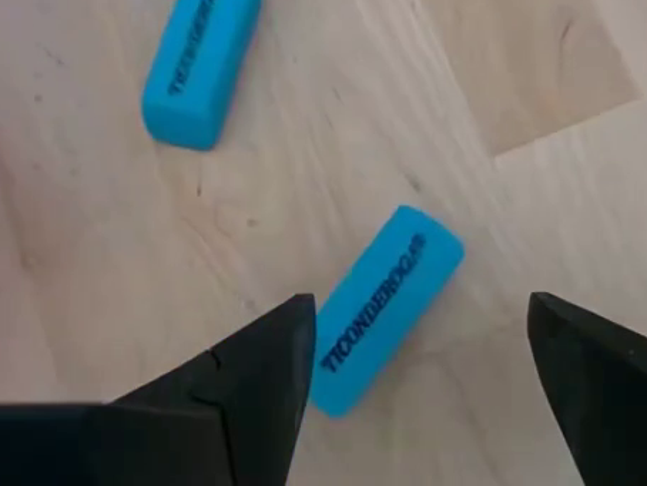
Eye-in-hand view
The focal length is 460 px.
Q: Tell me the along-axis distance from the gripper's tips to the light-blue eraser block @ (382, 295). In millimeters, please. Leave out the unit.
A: 16
